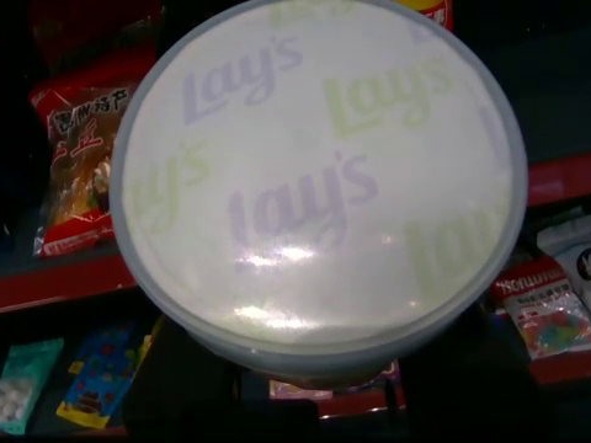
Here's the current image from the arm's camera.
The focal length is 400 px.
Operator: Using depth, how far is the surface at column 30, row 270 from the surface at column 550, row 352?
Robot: Approximately 0.779 m
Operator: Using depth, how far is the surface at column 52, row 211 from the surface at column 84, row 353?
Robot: Approximately 0.520 m
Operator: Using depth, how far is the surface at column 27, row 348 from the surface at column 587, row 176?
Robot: Approximately 1.106 m
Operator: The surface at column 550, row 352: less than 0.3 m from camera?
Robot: No
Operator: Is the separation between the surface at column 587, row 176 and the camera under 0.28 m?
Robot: No
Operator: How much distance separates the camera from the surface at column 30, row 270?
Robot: Approximately 0.462 m
